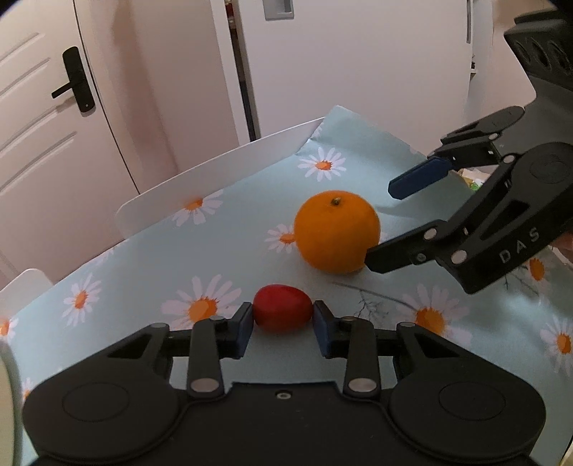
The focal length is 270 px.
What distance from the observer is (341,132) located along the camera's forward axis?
0.272 m

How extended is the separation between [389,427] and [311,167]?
267mm

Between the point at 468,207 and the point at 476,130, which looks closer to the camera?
the point at 468,207

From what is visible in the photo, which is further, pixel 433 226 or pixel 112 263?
pixel 112 263

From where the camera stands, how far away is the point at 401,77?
0.429m

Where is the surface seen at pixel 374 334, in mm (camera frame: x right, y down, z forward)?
(33, 31, 89)

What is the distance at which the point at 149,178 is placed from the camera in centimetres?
100.9

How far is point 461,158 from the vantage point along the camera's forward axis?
0.154 m

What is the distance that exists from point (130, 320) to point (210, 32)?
31.9 centimetres

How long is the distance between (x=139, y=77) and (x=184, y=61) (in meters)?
0.616

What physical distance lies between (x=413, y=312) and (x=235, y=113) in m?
0.298

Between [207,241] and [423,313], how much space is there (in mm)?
177

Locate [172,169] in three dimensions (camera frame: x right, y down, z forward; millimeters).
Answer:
(-481, -339, 1054)

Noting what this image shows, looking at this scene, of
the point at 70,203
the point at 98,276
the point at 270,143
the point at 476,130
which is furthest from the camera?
the point at 70,203

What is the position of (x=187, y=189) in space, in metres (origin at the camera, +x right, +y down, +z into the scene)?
(-0.096, -0.058, 0.250)

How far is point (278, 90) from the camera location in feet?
1.038

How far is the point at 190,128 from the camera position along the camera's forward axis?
525 mm

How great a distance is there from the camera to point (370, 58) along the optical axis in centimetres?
36.1

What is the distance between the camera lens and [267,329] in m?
0.145

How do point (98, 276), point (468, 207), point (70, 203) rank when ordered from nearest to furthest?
point (468, 207), point (98, 276), point (70, 203)

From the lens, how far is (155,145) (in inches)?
37.14

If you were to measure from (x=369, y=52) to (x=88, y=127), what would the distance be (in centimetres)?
95.5

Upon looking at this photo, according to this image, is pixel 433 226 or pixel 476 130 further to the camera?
pixel 476 130
